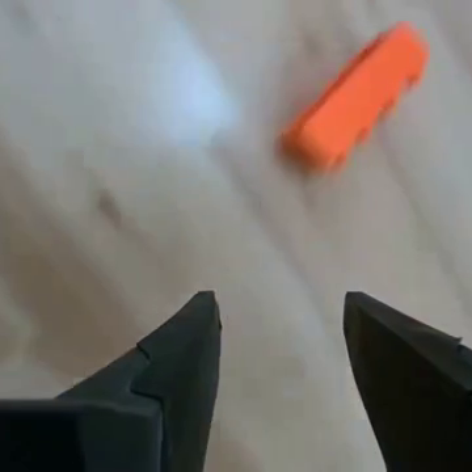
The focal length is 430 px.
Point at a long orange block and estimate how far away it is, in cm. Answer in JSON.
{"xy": [353, 98], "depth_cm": 17.3}
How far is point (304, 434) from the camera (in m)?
0.222
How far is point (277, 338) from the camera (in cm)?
21.3
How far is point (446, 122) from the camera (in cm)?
21.7
